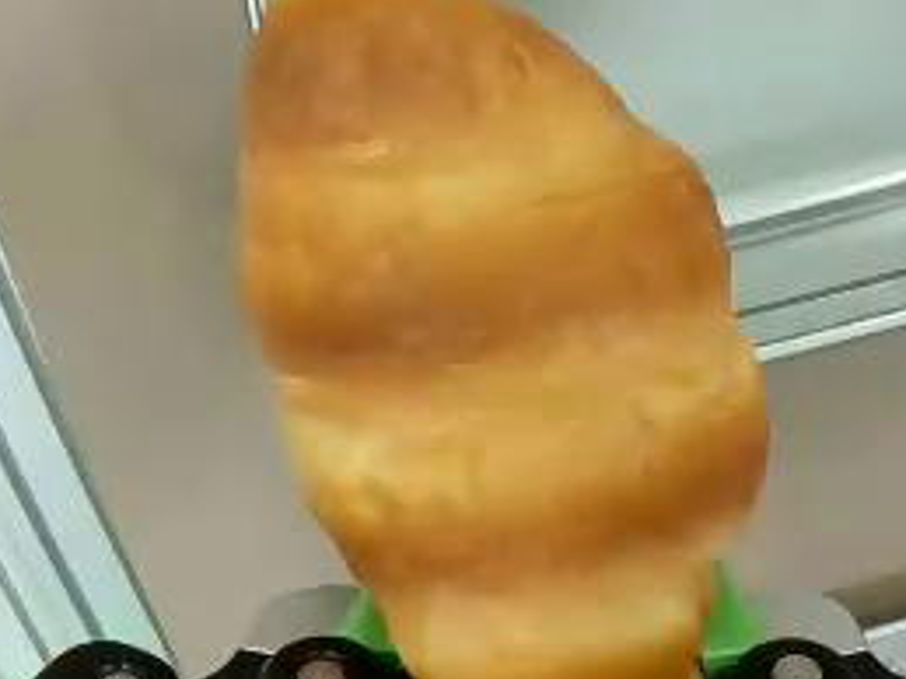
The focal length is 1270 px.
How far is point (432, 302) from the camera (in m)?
0.10
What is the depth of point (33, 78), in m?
0.29
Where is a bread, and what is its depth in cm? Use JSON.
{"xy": [484, 264], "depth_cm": 9.9}
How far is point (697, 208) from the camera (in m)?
0.11
